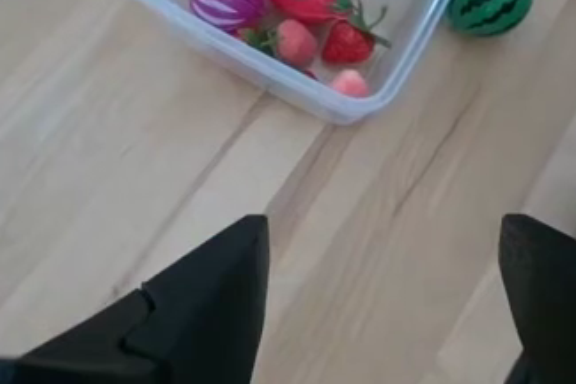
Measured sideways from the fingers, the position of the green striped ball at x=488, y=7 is 3.3 in to the right.
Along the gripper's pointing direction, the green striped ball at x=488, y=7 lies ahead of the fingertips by 10.9 in.
